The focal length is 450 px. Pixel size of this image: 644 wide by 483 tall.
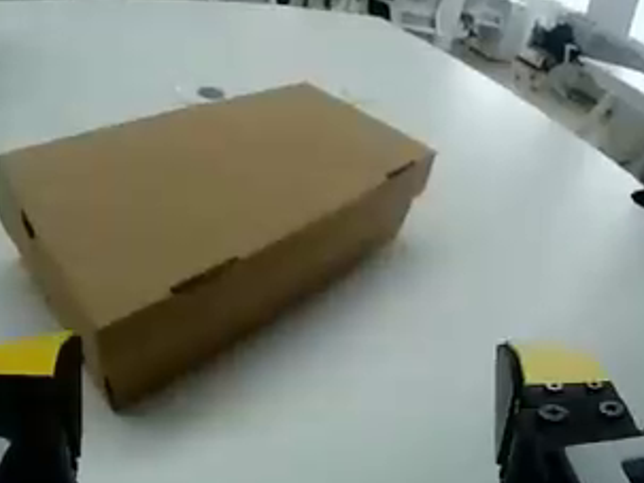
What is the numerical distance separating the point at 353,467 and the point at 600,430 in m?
0.190

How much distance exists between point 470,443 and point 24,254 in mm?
299

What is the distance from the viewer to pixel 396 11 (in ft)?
9.483

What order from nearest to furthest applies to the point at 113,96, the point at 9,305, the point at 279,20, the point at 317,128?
the point at 9,305 < the point at 317,128 < the point at 113,96 < the point at 279,20

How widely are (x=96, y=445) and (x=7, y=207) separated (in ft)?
0.492

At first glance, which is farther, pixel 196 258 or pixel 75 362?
pixel 196 258

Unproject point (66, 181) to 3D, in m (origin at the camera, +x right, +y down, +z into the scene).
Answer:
(-0.146, -0.030, 0.228)

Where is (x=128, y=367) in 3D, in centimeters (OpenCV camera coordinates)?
(-9.3, 6.5, 20.3)

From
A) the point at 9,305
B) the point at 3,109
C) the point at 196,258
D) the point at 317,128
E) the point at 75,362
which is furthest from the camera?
the point at 3,109

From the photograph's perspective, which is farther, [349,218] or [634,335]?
[634,335]

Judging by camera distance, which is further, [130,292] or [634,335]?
[634,335]

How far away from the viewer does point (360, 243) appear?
0.342m

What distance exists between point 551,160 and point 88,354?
69.3 centimetres

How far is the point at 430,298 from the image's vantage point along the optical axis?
0.361m

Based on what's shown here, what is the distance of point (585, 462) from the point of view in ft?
0.220

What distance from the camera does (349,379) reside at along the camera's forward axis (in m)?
0.287

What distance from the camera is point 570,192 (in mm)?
580

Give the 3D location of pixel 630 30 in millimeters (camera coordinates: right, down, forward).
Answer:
(3469, -2060, 3693)

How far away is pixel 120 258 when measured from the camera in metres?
0.200

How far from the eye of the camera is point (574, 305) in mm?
390

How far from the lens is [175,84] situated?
56.5 cm

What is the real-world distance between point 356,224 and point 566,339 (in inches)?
8.80

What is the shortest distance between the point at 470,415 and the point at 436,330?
0.076 m
